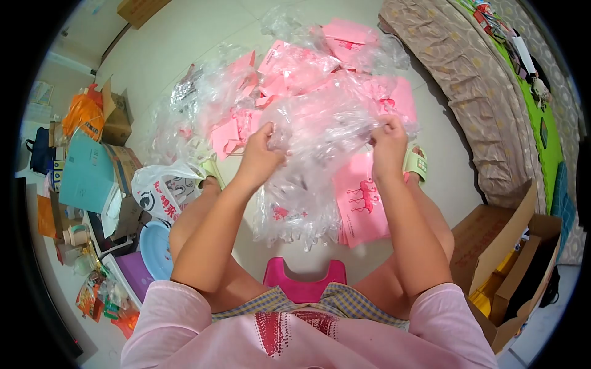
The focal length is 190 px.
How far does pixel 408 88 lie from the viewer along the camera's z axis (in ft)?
2.340

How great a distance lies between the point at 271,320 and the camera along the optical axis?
0.664 feet

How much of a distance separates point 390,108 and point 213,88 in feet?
2.403

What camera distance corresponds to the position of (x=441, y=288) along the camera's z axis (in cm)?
19.5

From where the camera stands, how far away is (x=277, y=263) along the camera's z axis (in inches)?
27.38

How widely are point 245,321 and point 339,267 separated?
57.9cm

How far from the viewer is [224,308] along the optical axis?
0.300 m

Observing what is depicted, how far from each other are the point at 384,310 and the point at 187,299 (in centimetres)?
36.2

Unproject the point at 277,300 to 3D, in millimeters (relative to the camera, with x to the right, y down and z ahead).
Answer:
(-69, 291, 405)

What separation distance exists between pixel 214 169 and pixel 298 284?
0.535 meters

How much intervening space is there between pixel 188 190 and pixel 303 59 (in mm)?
736

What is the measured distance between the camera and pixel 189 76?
2.300 ft

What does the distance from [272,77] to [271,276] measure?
741 mm

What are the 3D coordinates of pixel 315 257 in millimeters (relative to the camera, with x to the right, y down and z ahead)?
(44, 305, 749)

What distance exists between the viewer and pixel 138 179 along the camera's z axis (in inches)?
23.07

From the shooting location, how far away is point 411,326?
18.2cm

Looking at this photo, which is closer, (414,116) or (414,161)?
(414,161)

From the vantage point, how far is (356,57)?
630mm

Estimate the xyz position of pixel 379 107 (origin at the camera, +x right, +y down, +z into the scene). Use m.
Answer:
(0.314, -0.326, 0.702)
